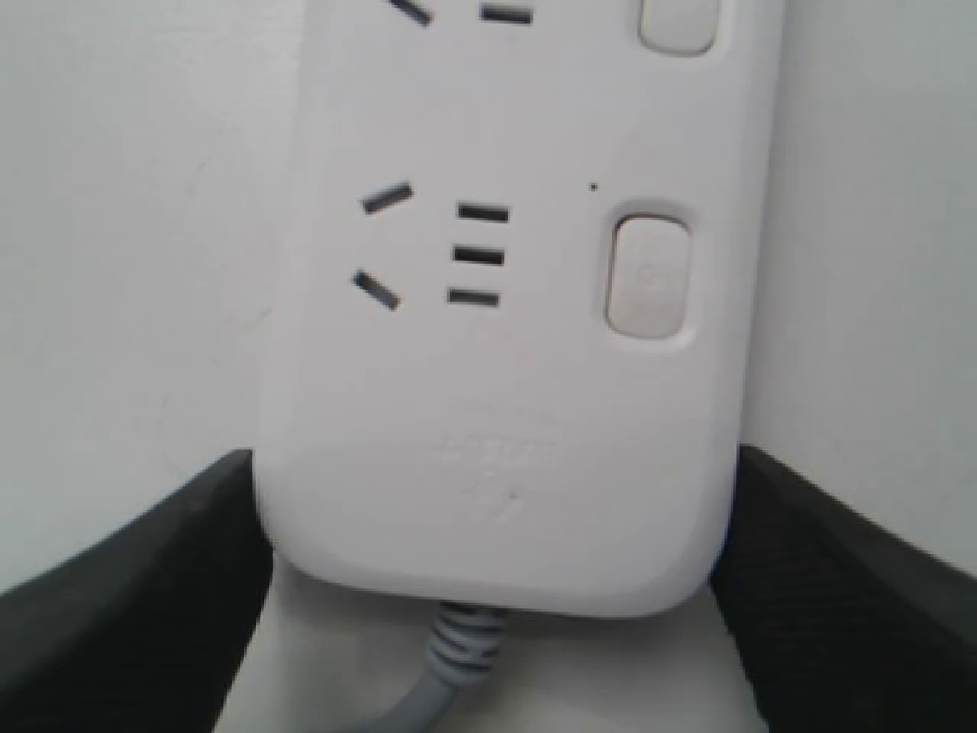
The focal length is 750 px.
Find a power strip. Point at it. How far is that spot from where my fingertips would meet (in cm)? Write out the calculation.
Where the fingertips would meet: at (496, 532), depth ≈ 12.0 cm
Power strip: at (507, 359), depth ≈ 10.5 cm
Ahead = object depth − fingertip depth = 10.5 − 12.0 = -1.5 cm
Right of the fingertips ≈ 0.1 cm
Down from the fingertips ≈ -2.8 cm
Total distance = √(ahead² + right² + down²) = √((-1.5)² + 0.1² + (-2.8)²) = 3.2 cm
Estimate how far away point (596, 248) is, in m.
0.107
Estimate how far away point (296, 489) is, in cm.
10.3
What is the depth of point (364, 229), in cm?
10.6
